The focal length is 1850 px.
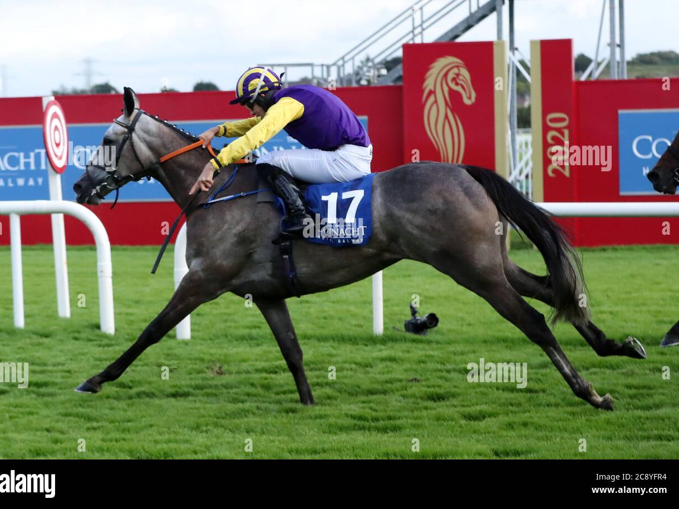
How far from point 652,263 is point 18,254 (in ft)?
32.3

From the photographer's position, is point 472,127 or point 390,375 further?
point 472,127

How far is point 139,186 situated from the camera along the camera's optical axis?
28.3m

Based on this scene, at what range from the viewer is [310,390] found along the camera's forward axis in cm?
1059

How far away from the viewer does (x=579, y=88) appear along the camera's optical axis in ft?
85.3

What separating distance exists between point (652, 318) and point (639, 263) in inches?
296

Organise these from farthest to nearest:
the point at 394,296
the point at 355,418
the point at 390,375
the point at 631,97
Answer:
1. the point at 631,97
2. the point at 394,296
3. the point at 390,375
4. the point at 355,418

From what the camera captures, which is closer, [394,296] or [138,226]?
[394,296]

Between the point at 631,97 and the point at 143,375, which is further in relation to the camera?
the point at 631,97

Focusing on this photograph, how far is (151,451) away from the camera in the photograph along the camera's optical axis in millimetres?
8481

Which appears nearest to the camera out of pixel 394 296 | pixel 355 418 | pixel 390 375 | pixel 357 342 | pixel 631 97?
pixel 355 418

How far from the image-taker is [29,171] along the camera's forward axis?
2836cm

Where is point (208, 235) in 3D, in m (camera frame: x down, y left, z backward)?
(-0.11, 0.71, -10.08)

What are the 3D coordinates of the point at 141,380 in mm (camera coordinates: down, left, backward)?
(793, 1248, -11691)

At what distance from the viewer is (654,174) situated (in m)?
11.9

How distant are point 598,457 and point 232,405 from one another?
298cm

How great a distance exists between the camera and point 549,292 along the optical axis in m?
10.5

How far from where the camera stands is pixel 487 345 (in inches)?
530

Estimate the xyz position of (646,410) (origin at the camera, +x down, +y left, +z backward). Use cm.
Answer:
(81, -159, -963)

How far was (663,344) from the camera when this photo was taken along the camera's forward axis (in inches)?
506

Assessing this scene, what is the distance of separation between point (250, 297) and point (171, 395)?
3.42 ft

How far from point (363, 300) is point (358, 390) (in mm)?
7112

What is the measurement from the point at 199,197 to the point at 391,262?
3.91 feet
